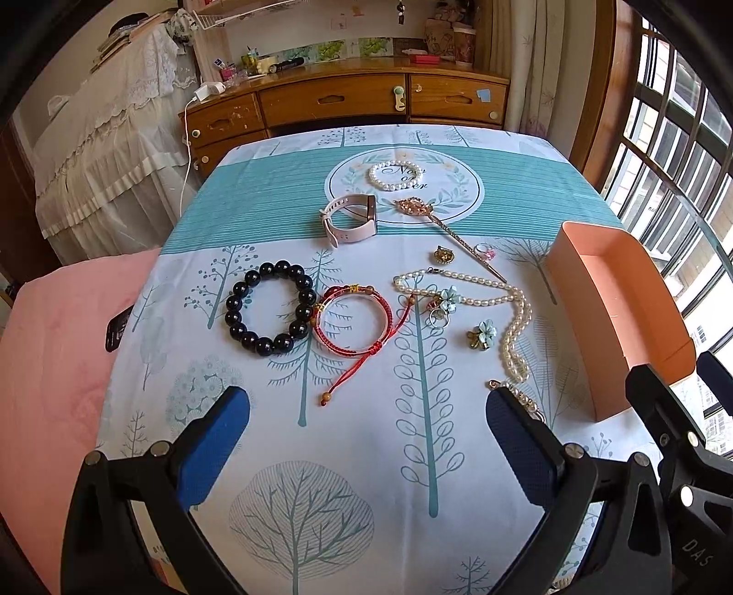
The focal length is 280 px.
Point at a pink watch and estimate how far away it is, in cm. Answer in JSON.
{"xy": [347, 236], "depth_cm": 26.1}
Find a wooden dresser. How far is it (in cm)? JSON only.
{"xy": [352, 91], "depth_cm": 70.2}
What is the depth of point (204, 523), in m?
0.14
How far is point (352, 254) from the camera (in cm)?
26.3
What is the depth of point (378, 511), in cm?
14.4
